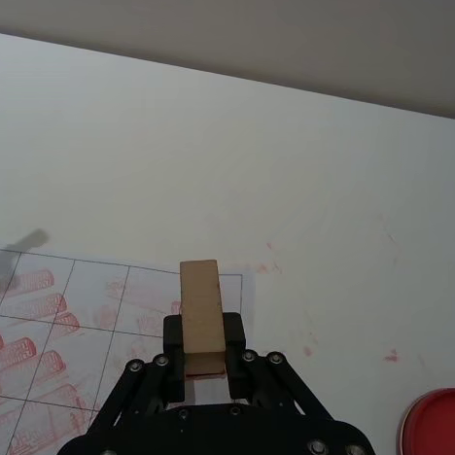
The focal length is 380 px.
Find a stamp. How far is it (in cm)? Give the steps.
Pixel: (202, 307)
Opposite edges: (197, 261), (206, 377)
Size in the image = √((206 - 197)² + (377 - 261)²) = 116 px
True size ≈ 5.0 cm
Depth = focal length × true size / size in the image = 380 × 5.0 / 116 = 16.4 cm
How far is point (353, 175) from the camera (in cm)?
25.7
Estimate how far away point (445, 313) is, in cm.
21.0
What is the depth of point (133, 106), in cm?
29.4
